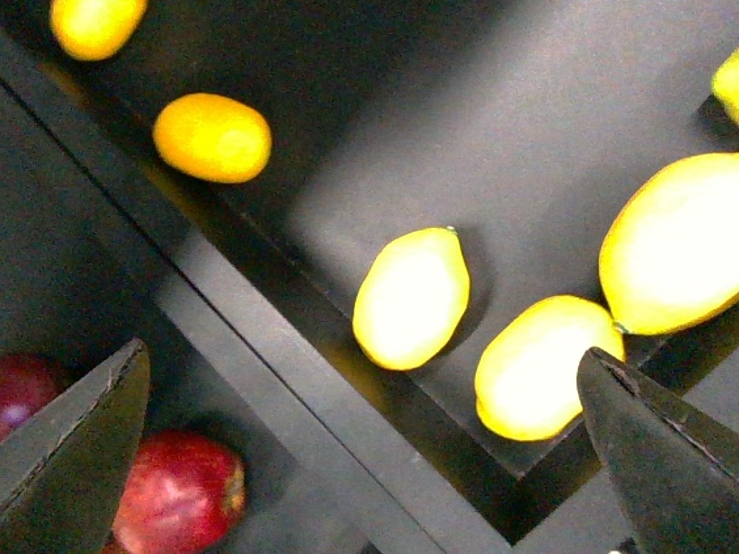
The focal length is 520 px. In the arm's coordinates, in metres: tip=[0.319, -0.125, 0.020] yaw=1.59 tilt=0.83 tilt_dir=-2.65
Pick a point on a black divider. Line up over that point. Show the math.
Black divider: at (254, 320)
Going straight down, the gripper lands at: (492, 355)
Gap right in the image ≈ -0.118 m
Gap up in the image ≈ 0.016 m
Image right, in the arm's axes = (cos(yaw), sin(yaw)) = (cos(1.59), sin(1.59)) = (-0.019, 1.000)
Image up, in the arm's axes = (-sin(yaw), cos(yaw)) = (-1.000, -0.019)
Move = gap right · image right + gap up · image up = -0.118 · (-0.019, 1.000) + 0.016 · (-1.000, -0.019) = (-0.014, -0.118) m
Goal = tip + move = (0.319, -0.125) + (-0.014, -0.118) = (0.305, -0.243) m
Length of the move = √((-0.014)² + (-0.118)²) = 0.119 m
Lined up to begin with (within 0.02 m)? 0.119 ≥ 0.02, so no
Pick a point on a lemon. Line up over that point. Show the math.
Lemon: at (410, 297)
Going straight down, the gripper lands at: (492, 355)
Gap right in the image ≈ -0.036 m
Gap up in the image ≈ 0.028 m
Image right, in the arm's axes = (cos(yaw), sin(yaw)) = (cos(1.59), sin(1.59)) = (-0.019, 1.000)
Image up, in the arm's axes = (-sin(yaw), cos(yaw)) = (-1.000, -0.019)
Move = gap right · image right + gap up · image up = -0.036 · (-0.019, 1.000) + 0.028 · (-1.000, -0.019) = (-0.027, -0.037) m
Goal = tip + move = (0.319, -0.125) + (-0.027, -0.037) = (0.292, -0.162) m
Length of the move = √((-0.027)² + (-0.037)²) = 0.046 m
Lined up to begin with (within 0.02 m)? 0.046 ≥ 0.02, so no
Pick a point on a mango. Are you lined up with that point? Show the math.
Mango: at (212, 138)
Going straight down, the gripper lands at: (492, 355)
Gap right in the image ≈ -0.157 m
Gap up in the image ≈ 0.129 m
Image right, in the arm's axes = (cos(yaw), sin(yaw)) = (cos(1.59), sin(1.59)) = (-0.019, 1.000)
Image up, in the arm's axes = (-sin(yaw), cos(yaw)) = (-1.000, -0.019)
Move = gap right · image right + gap up · image up = -0.157 · (-0.019, 1.000) + 0.129 · (-1.000, -0.019) = (-0.126, -0.159) m
Goal = tip + move = (0.319, -0.125) + (-0.126, -0.159) = (0.193, -0.284) m
Length of the move = √((-0.126)² + (-0.159)²) = 0.203 m
Lined up (within 0.02 m)? 0.203 ≥ 0.02, so no
